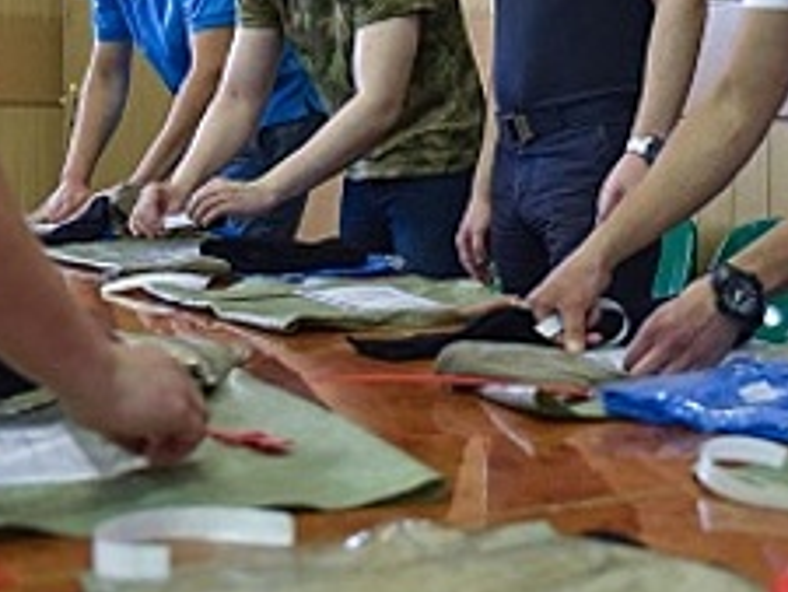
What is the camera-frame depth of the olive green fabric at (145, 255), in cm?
255.1
